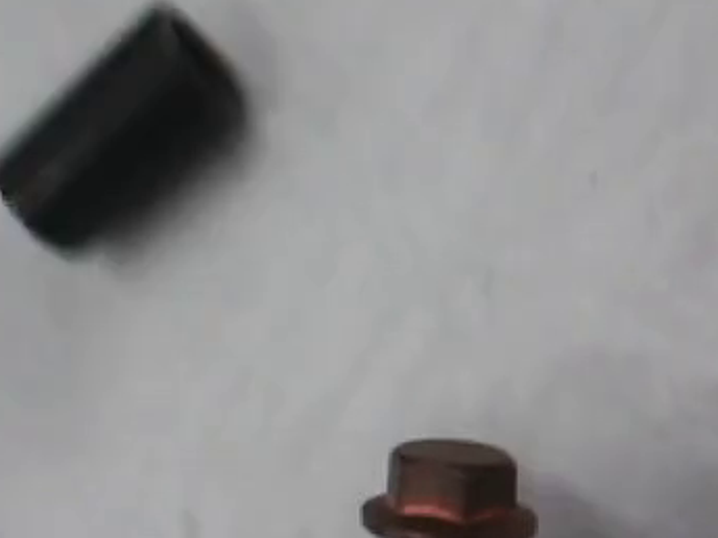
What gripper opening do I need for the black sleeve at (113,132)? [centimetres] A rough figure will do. 2 centimetres, roughly.
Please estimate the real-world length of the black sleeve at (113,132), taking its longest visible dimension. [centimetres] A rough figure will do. My estimate is 4 centimetres.
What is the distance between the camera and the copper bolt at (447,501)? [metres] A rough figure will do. That's 0.10 metres.
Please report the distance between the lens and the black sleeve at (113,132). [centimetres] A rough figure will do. Estimated at 13 centimetres.
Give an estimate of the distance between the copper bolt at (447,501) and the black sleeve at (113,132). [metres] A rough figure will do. Around 0.07 metres.
